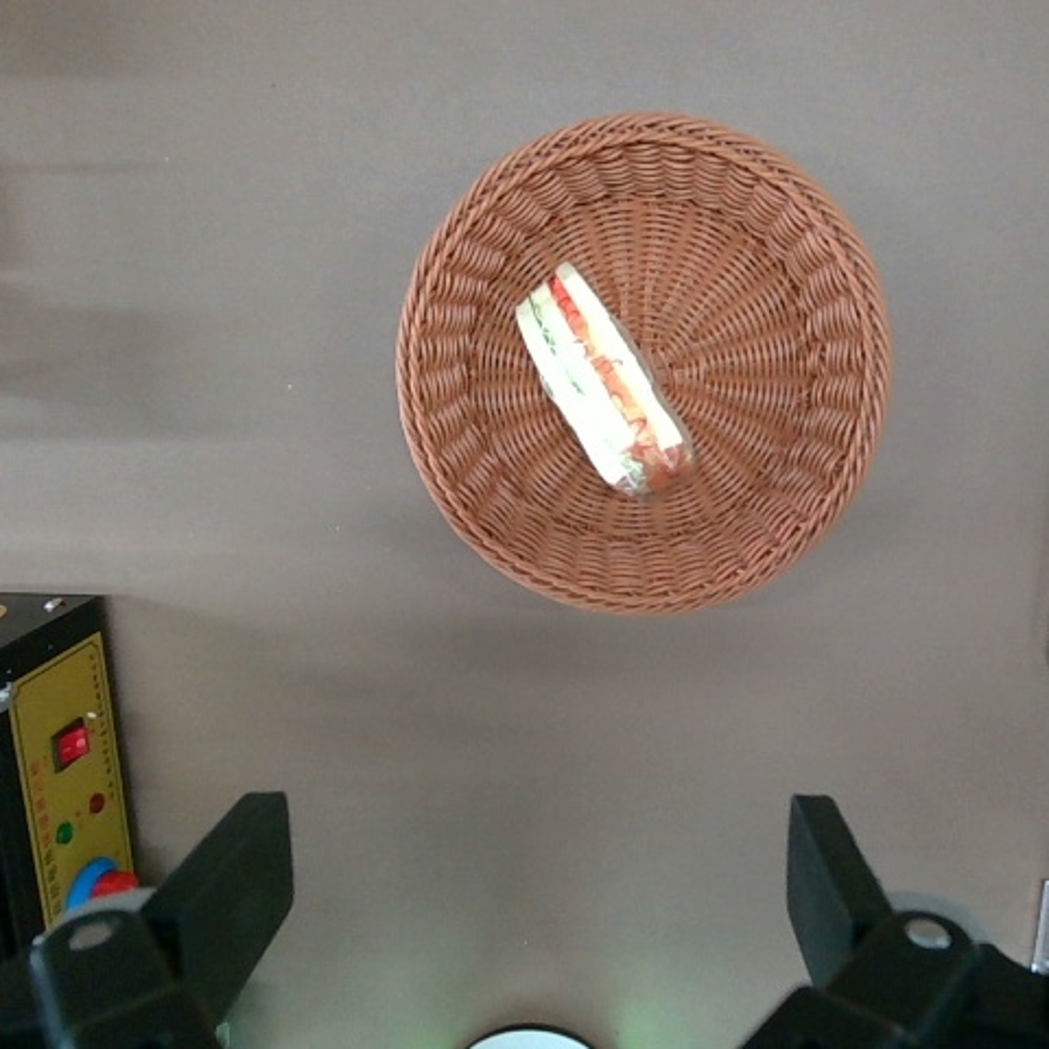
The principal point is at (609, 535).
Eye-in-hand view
> Locate the sandwich in 3D relative to the camera. Output x, y, z in centimeters, where the axes are x right, y down, z forward.
[-0.3, -8.6, 46.3]
